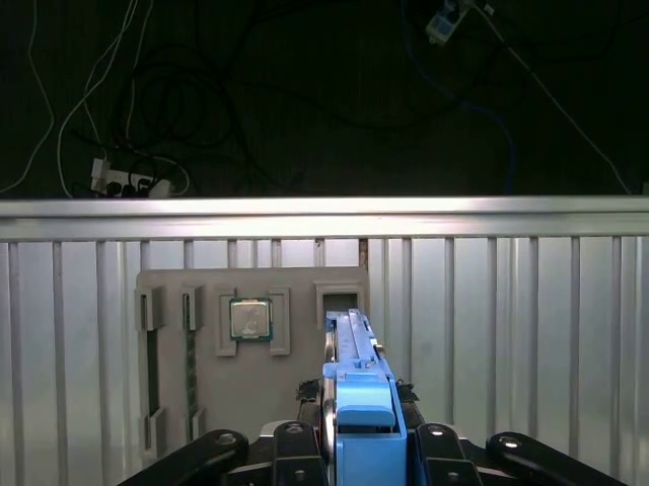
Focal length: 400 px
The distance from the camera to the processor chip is 34.5 centimetres.
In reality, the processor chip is 3.5 centimetres wide.
